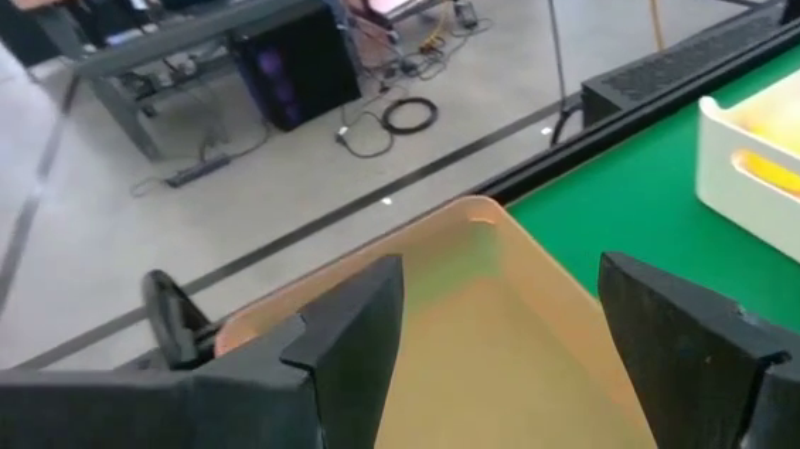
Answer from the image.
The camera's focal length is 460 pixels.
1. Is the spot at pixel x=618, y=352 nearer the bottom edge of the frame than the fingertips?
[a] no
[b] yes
[b] yes
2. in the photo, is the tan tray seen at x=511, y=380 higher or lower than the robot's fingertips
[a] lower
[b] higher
[a] lower
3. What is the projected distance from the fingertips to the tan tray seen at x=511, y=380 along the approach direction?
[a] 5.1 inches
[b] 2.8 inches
[a] 5.1 inches
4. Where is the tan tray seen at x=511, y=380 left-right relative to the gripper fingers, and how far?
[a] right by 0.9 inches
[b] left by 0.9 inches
[a] right by 0.9 inches
